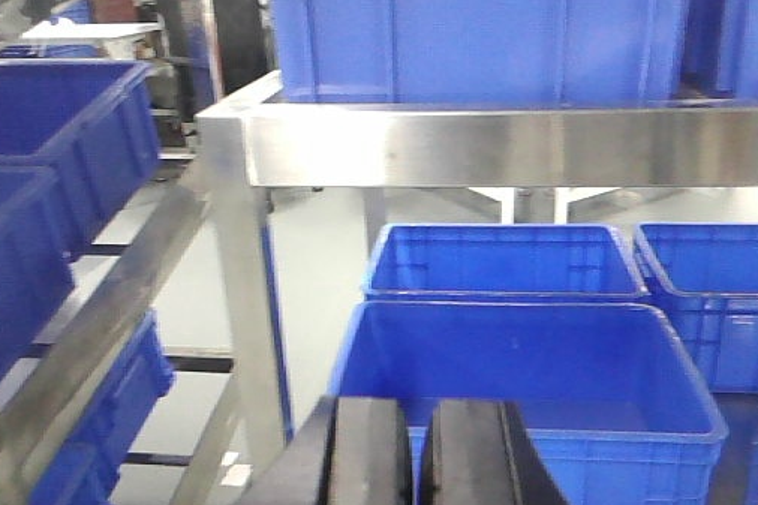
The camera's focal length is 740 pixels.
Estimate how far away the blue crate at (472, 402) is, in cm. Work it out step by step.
Actual size ≈ 42.0 cm
Endpoints: (333, 376), (719, 448)
Apparent size = √((719 - 333)² + (448 - 376)²) = 393 px
Depth = focal length × actual size / apparent size = 740 × 42.0 / 393 = 79.1 cm
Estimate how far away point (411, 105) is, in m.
0.598
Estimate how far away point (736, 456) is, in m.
0.946
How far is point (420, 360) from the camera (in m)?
1.052
